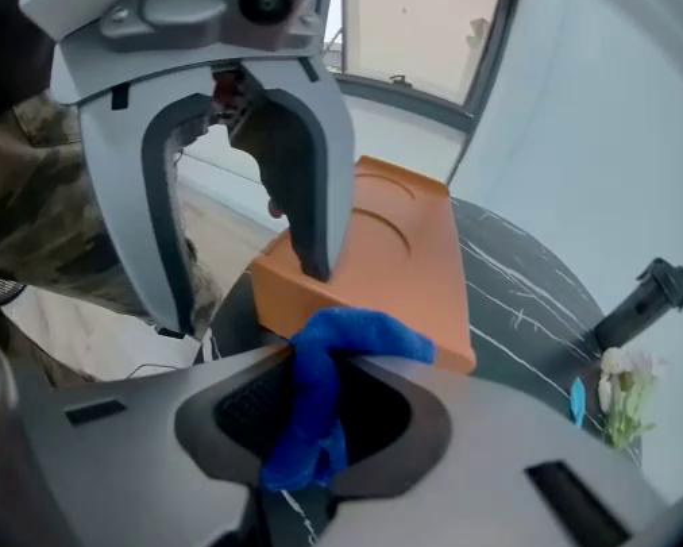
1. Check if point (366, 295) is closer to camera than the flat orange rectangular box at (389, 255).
yep
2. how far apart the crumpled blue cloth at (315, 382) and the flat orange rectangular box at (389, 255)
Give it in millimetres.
approx. 97 millimetres
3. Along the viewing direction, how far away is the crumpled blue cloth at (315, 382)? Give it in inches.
approx. 3 inches
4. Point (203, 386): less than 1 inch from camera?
nope
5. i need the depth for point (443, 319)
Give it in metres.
approx. 0.12 metres
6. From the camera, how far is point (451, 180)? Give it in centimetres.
approx. 89 centimetres
